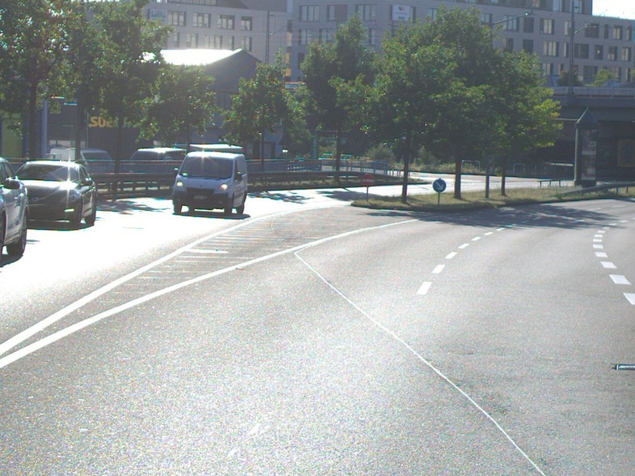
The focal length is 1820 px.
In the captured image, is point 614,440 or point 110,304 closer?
point 614,440

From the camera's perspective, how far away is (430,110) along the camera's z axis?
78.6 meters

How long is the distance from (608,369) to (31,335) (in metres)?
5.08

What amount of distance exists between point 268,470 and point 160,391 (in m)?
3.10

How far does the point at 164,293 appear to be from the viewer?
22358 mm

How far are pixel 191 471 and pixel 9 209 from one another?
59.4ft

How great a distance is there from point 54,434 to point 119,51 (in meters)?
48.3

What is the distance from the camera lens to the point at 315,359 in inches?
598

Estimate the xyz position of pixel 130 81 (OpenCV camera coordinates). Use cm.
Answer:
(-732, -609, 7143)

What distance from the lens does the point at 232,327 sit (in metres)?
17.9

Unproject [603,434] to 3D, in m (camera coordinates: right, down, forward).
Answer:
(1.81, 1.24, 11.50)

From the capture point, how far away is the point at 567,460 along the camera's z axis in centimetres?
1018

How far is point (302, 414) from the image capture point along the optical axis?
1170cm

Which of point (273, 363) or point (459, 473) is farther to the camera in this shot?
point (273, 363)

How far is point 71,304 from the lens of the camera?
64.7ft

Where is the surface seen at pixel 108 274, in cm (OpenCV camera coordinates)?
(-287, 50, 2512)

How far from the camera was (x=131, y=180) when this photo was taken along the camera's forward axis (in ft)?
235

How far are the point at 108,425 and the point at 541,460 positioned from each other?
2599 millimetres

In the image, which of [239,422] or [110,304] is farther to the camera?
[110,304]

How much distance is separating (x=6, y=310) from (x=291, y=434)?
8242mm

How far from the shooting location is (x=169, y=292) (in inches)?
884

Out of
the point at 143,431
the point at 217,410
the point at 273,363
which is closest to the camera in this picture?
the point at 143,431

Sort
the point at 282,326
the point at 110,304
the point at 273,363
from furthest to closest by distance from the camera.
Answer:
the point at 110,304 > the point at 282,326 > the point at 273,363
